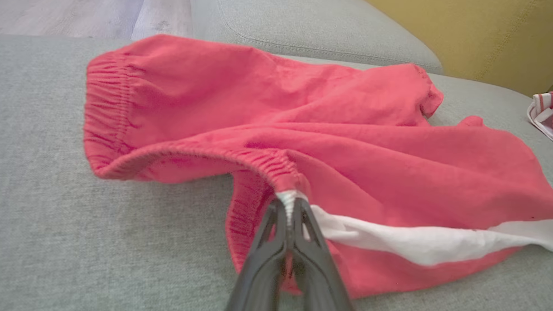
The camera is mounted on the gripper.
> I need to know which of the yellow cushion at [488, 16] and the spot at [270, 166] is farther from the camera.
The yellow cushion at [488, 16].
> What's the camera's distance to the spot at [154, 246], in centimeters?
12.8 centimeters.
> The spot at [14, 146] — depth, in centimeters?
15.8 centimeters.
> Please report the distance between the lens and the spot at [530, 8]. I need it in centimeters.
56.1 centimeters.
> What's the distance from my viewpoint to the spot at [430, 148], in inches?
7.3 inches.
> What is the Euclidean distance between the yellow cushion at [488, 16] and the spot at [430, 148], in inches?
26.1 inches.
